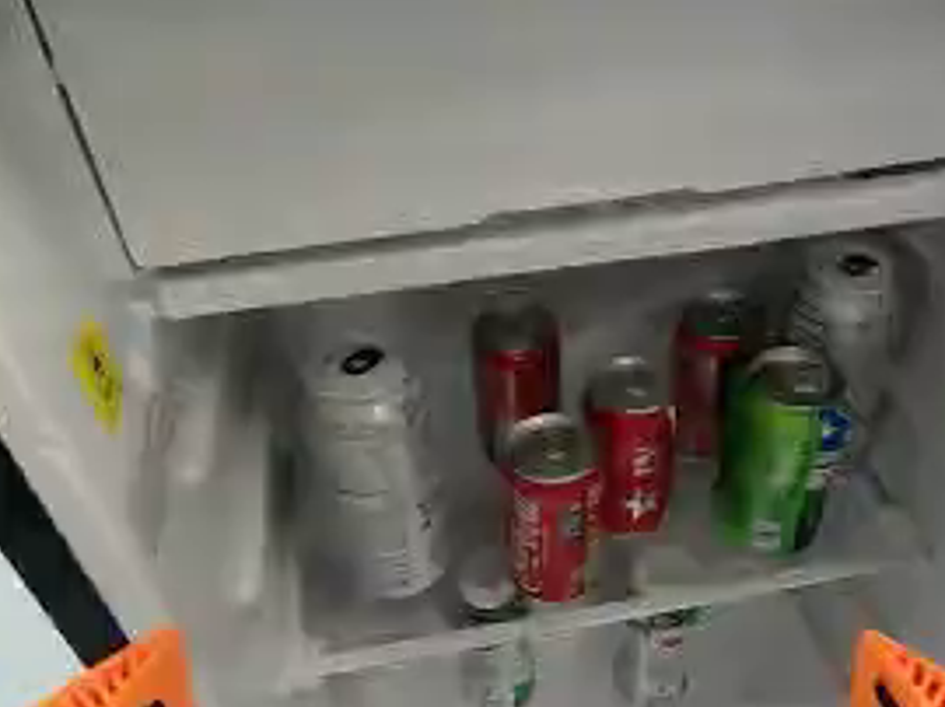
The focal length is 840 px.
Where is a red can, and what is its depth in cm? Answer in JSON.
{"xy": [551, 467], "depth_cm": 44.1}
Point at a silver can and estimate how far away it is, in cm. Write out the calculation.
Location: (372, 470)
Opposite edges: (318, 479), (428, 459)
Span in pixels = √((428 − 318)² + (479 − 459)²) = 112 px
True span ≈ 5.8 cm
Distance from the camera = focal length × true span / span in pixels = 840 × 5.8 / 112 = 43.5 cm
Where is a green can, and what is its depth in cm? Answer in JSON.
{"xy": [785, 435], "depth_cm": 44.5}
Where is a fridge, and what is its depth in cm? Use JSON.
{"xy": [131, 68], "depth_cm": 24.6}
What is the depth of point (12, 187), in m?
0.230
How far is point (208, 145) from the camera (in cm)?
26.7
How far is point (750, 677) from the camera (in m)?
0.655
